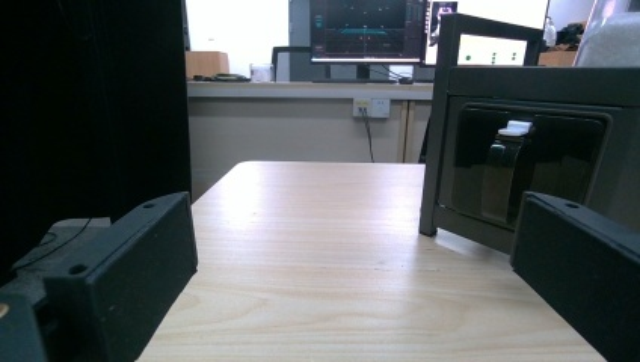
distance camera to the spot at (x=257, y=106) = 146.7 cm
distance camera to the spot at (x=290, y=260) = 26.2 cm
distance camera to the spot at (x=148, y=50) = 119.6 cm
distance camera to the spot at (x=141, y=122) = 126.1 cm
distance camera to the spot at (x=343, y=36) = 173.5 cm
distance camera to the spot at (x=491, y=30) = 28.1 cm
